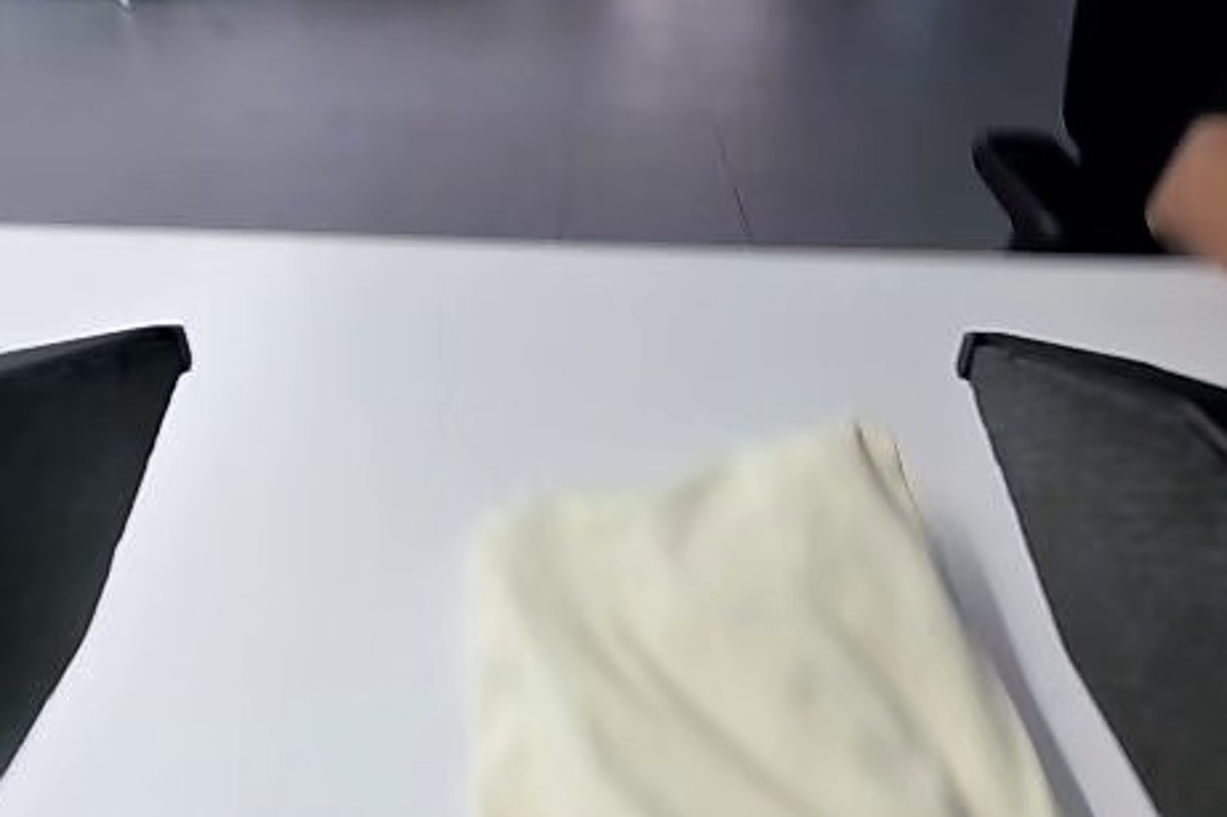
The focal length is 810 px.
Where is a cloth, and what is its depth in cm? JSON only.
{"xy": [733, 693], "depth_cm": 24.6}
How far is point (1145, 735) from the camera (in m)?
0.07
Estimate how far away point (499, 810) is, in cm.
21.5
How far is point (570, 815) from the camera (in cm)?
21.5
